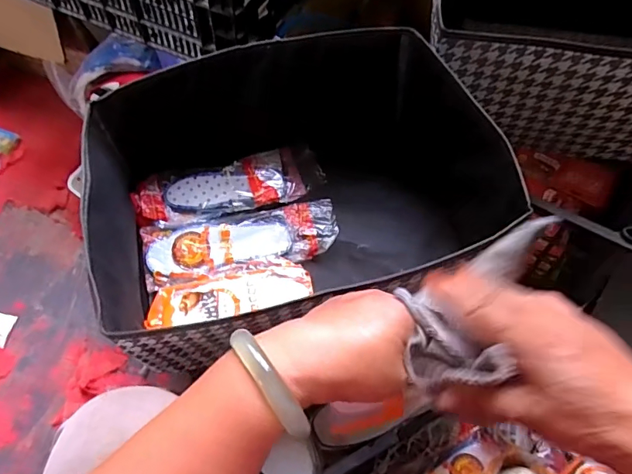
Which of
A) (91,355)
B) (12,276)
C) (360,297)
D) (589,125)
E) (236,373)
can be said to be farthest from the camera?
(12,276)

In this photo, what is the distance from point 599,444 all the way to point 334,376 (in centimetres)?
13.8

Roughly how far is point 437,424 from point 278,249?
394 mm

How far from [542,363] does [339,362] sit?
11.0 centimetres

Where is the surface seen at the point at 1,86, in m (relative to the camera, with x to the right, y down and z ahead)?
(-0.849, -0.406, 1.234)

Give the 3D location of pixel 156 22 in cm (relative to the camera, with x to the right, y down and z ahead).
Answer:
(-26.9, -36.3, 78.3)

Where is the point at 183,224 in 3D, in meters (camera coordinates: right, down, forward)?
(-0.180, -0.017, 0.636)

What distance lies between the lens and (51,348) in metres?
0.880

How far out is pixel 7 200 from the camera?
3.410ft

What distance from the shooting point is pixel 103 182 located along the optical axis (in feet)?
1.643

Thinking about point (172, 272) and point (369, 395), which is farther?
point (172, 272)

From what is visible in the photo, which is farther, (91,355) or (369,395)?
(91,355)

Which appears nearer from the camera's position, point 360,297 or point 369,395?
point 369,395

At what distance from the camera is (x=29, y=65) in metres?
1.089

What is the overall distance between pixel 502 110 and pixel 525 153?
0.343 m

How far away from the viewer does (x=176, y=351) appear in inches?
17.98

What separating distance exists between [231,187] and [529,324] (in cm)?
47.4

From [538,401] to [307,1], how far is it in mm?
849

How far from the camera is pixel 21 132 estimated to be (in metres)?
1.136

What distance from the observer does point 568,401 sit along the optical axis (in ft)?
0.823

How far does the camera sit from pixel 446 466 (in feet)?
2.359

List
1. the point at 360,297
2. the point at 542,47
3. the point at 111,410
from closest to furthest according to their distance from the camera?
the point at 360,297 → the point at 111,410 → the point at 542,47

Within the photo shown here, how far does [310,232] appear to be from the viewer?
62.8 cm
